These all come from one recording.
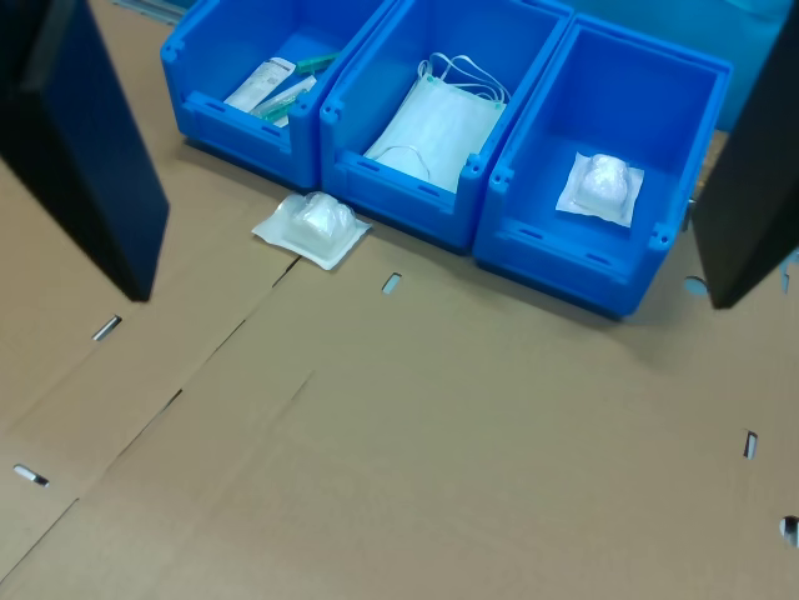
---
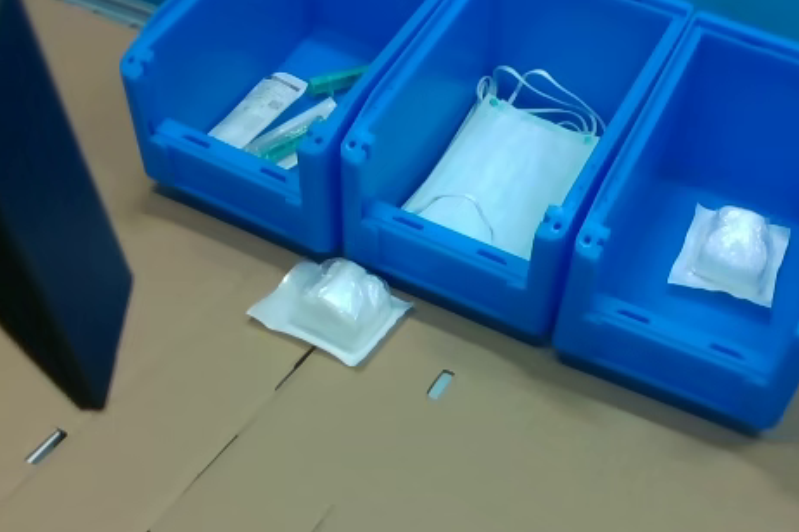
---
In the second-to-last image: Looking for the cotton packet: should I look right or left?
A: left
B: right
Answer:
B
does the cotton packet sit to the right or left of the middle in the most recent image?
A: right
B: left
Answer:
A
